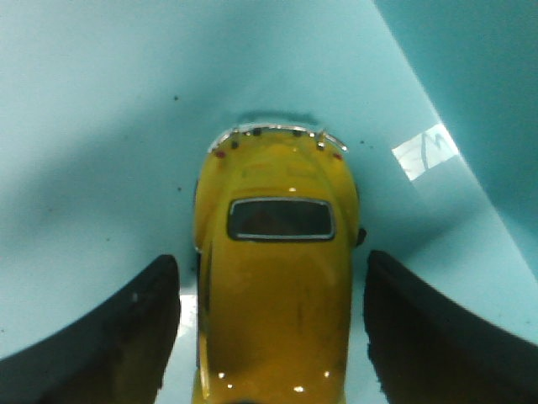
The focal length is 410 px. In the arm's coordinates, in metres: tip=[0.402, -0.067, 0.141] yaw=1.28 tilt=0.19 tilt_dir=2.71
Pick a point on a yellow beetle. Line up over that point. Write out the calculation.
Yellow beetle: pixel (276, 268)
Where the gripper would land: (268, 303)
Gap right in the image: about 0.000 m
Gap up in the image: about 0.017 m
Image right, in the arm's axes = (cos(yaw), sin(yaw)) = (cos(1.28), sin(1.28)) = (0.287, 0.958)
Image up, in the arm's axes = (-sin(yaw), cos(yaw)) = (-0.958, 0.287)
Move = gap right * image right + gap up * image up = 0.000 * (0.287, 0.958) + 0.017 * (-0.958, 0.287) = (-0.016, 0.005) m
New position = tip + move = (0.402, -0.067) + (-0.016, 0.005) = (0.386, -0.062) m
Length of the move = sqrt((-0.016)^2 + 0.005^2) = 0.017 m
Lined up before moving (within 0.02 m)? 0.017 < 0.02, so yes
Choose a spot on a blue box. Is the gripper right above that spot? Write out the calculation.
Blue box: pixel (101, 93)
Where the gripper would land: (268, 303)
Gap right in the image: about -0.050 m
Gap up in the image: about 0.056 m
Image right, in the arm's axes = (cos(yaw), sin(yaw)) = (cos(1.28), sin(1.28)) = (0.287, 0.958)
Image up, in the arm's axes = (-sin(yaw), cos(yaw)) = (-0.958, 0.287)
Move = gap right * image right + gap up * image up = -0.050 * (0.287, 0.958) + 0.056 * (-0.958, 0.287) = (-0.068, -0.032) m
New position = tip + move = (0.402, -0.067) + (-0.068, -0.032) = (0.334, -0.099) m
Length of the move = sqrt((-0.068)^2 + (-0.032)^2) = 0.075 m
Lined up (within 0.02 m)? 0.075 >= 0.02, so no
